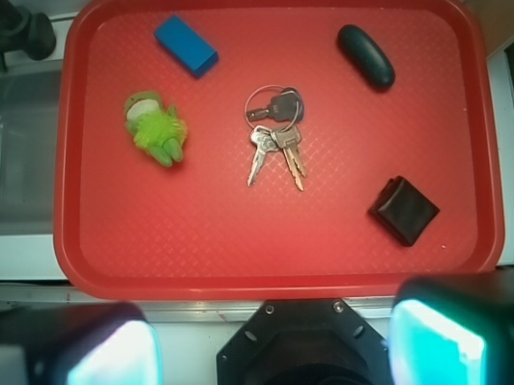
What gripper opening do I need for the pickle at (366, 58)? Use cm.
2.7 cm, roughly.

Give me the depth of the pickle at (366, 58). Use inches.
That's 11.7 in.

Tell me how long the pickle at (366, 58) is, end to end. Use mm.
Best guess, 72 mm.

